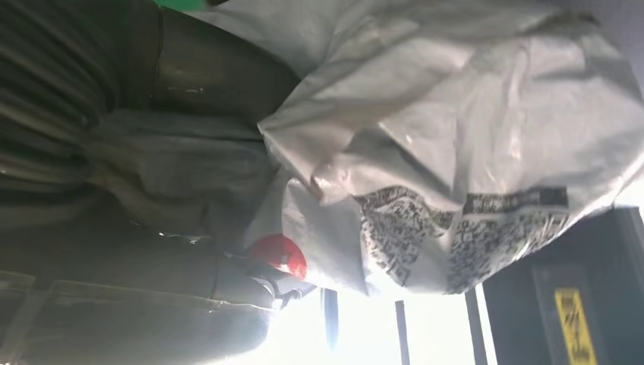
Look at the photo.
How far is point column 563, row 347 from me, looking through this camera?
A. 677 millimeters
B. 322 millimeters
C. 1422 millimeters
B

Length of the straight line joining point column 563, row 347 and point column 552, row 343? Answer in mm.
10 millimeters

Say how far point column 613, row 249 is from point column 573, row 296.
A. 34 millimeters
B. 65 millimeters
B

Compute the norm of the vector from point column 572, row 284 to point column 586, row 328.
A. 43 millimeters
B. 24 millimeters
C. 78 millimeters
D. 141 millimeters
A

What's the camera depth reading for point column 572, row 284?
A. 336 millimeters
B. 486 millimeters
A

